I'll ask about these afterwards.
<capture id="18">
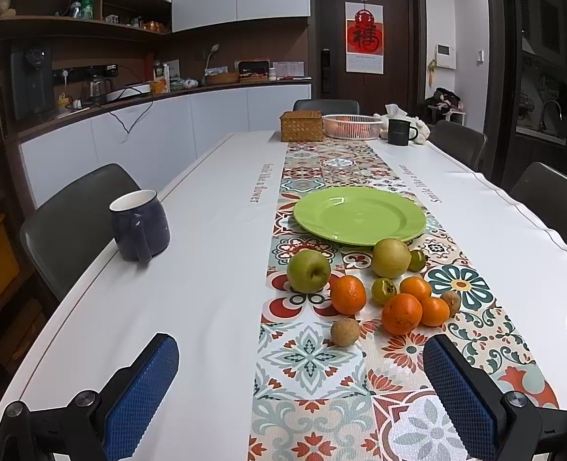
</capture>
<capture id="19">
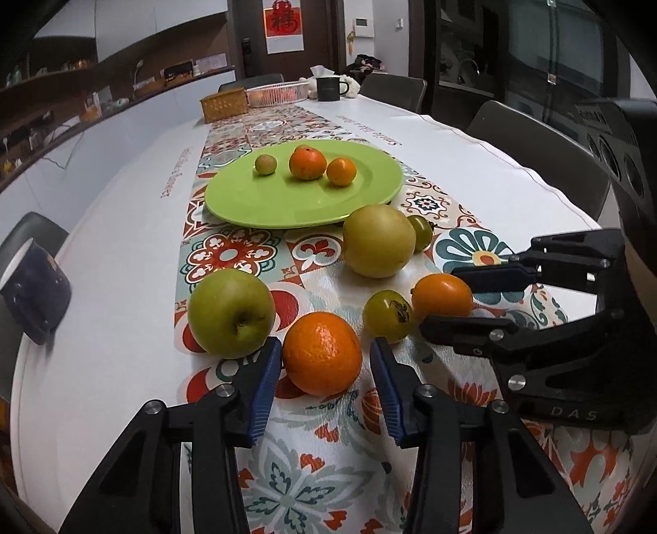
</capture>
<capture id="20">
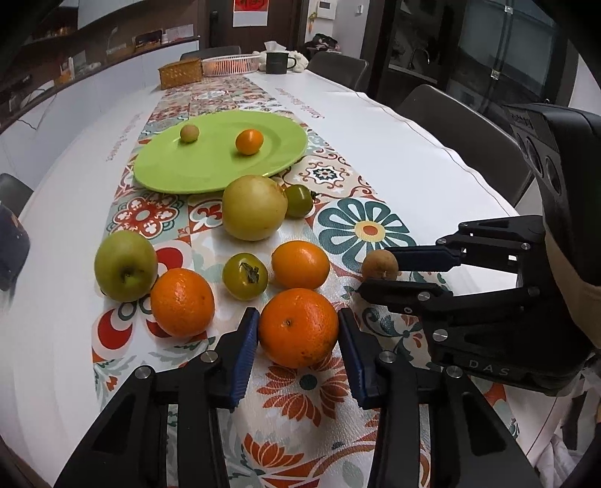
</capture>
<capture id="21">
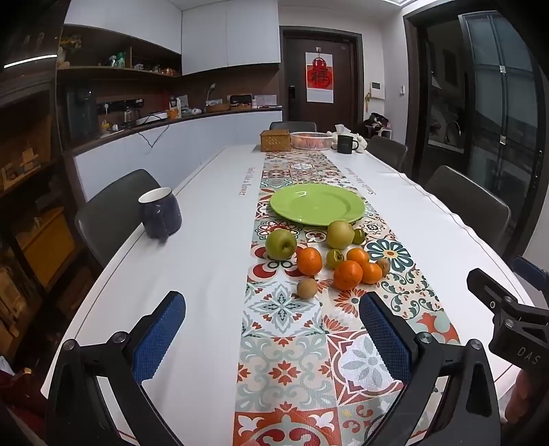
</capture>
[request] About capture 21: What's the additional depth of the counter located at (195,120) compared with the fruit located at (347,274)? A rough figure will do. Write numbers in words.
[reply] one hundred fifty-four centimetres
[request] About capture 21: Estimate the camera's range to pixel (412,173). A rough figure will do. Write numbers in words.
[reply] one hundred seventy-eight centimetres
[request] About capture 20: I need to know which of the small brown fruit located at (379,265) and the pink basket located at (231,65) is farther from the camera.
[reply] the pink basket
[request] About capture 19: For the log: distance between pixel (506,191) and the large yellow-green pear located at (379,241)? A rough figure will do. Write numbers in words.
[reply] twenty-eight centimetres
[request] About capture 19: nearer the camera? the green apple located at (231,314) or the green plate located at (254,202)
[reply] the green apple
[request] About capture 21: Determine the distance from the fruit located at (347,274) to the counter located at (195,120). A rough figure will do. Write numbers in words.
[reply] two hundred thirteen centimetres
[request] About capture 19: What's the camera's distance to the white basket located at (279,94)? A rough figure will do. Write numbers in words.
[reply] seventy centimetres
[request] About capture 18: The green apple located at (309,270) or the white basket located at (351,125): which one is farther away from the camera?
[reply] the white basket
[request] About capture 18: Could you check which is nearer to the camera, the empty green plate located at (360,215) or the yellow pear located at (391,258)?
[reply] the yellow pear
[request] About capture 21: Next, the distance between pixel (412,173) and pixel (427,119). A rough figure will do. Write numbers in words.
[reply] sixty-one centimetres
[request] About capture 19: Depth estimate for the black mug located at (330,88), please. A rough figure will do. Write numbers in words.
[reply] seventy centimetres
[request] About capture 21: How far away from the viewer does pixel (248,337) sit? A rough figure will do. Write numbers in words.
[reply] twenty-two centimetres
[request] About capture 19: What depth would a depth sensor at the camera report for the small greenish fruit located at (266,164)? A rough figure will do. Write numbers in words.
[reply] twenty-seven centimetres
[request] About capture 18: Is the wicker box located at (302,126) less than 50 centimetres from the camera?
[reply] nope
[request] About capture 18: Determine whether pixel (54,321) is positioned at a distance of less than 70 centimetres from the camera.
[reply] yep
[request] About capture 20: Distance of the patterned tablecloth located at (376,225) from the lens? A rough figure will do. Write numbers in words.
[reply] twenty centimetres
